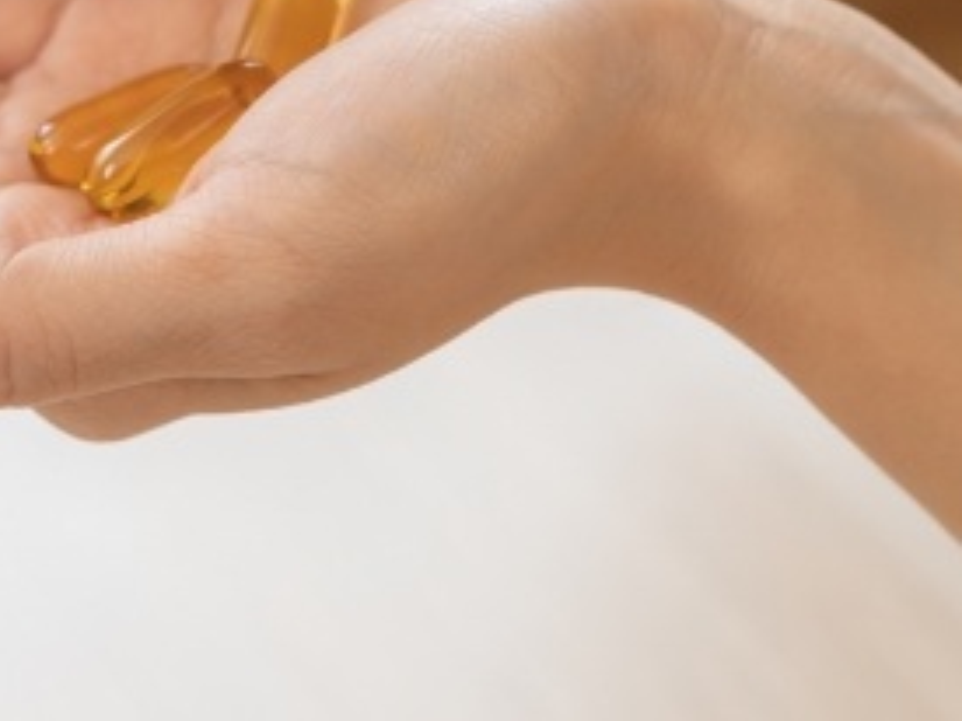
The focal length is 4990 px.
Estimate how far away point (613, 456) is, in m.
0.70
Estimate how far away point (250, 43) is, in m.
0.67
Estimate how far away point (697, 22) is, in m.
0.63
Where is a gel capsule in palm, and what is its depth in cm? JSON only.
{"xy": [103, 120], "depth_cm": 65.6}
